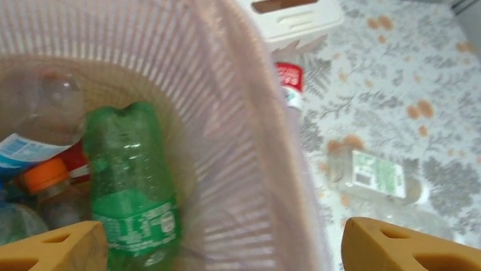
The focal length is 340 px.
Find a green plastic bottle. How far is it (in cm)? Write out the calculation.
Position in the image: (133, 196)
Edge pixels: (93, 218), (176, 205)
Apparent size = √((176 − 93)² + (218 − 205)²) = 84 px
Actual size ≈ 6.0 cm
Distance from the camera = focal length × actual size ÷ apparent size = 340 × 6.0 ÷ 84 = 24.3 cm
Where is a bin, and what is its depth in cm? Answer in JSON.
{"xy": [96, 0], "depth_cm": 19.2}
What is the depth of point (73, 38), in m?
0.22
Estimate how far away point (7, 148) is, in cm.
22.2
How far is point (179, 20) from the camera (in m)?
0.19
